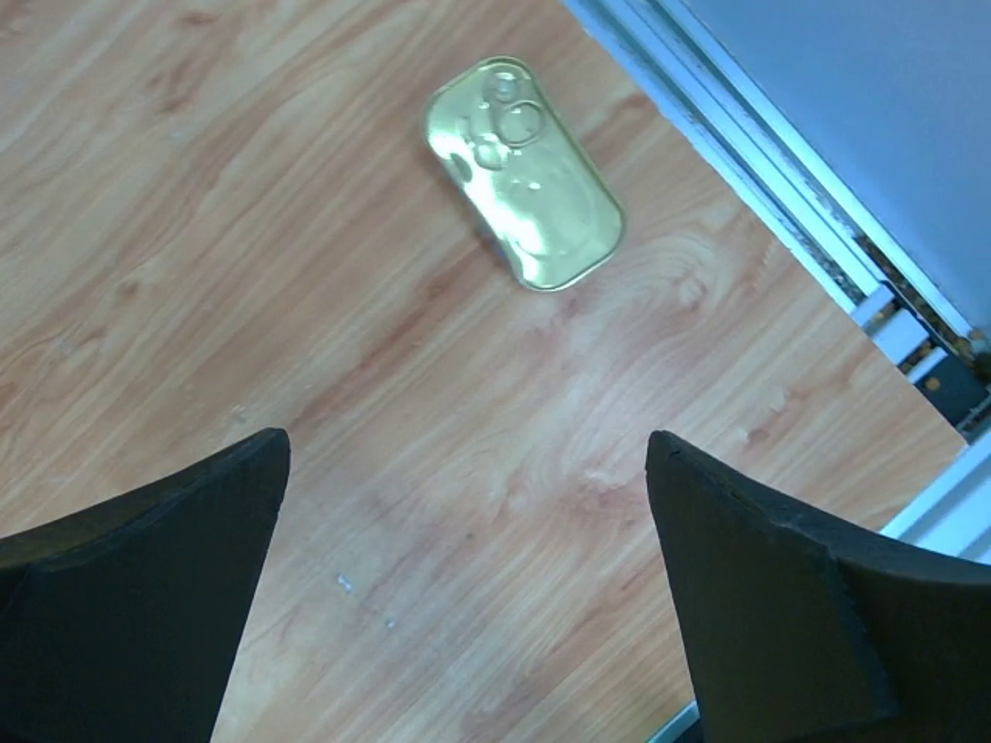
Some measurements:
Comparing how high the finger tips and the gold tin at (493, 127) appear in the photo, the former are lower.
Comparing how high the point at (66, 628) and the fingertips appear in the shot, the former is lower.
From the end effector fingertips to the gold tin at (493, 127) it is 6.5 inches.
